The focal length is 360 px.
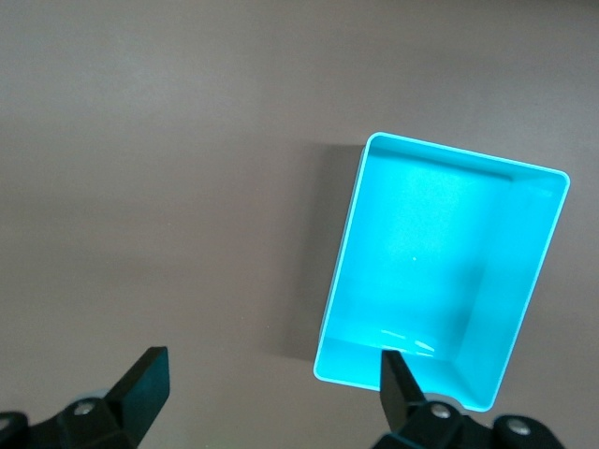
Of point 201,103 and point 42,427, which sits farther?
point 201,103

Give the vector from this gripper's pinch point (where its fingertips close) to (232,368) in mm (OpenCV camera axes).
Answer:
(-101, 169, 416)

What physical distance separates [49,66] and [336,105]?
40.8cm

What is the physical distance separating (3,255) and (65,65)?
309mm

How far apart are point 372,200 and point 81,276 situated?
18.12 inches

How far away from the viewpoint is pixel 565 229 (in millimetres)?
523

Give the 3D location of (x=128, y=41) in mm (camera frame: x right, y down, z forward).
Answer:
(-239, -255, 496)

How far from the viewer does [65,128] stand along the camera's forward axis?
1.708ft

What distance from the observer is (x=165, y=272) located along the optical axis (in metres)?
0.56

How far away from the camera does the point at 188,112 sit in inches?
20.10

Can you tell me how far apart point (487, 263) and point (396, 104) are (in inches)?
10.51

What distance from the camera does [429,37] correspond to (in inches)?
18.98

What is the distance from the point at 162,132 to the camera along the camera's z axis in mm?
517

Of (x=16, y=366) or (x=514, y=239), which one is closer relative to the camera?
(x=514, y=239)

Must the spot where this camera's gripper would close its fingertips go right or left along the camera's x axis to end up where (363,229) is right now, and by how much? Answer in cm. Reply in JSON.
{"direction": "right", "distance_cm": 10.1}

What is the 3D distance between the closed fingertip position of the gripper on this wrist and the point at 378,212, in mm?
388

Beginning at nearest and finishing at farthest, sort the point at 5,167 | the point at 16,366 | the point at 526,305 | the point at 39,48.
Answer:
1. the point at 526,305
2. the point at 39,48
3. the point at 5,167
4. the point at 16,366

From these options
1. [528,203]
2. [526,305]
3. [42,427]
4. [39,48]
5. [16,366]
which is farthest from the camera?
[16,366]

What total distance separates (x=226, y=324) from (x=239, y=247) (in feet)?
0.41

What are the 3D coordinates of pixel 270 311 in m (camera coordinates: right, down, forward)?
(-0.049, 0.132, 0.560)

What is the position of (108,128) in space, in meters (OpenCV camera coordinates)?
(-0.279, -0.141, 0.518)

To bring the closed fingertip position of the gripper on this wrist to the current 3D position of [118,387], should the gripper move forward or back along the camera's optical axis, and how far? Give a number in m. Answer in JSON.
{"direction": "back", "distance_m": 0.046}

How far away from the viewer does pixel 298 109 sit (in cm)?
50.5

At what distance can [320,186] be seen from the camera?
0.52 meters

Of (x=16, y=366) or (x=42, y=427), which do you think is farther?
(x=16, y=366)

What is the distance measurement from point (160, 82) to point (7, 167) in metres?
0.27

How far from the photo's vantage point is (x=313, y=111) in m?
0.50
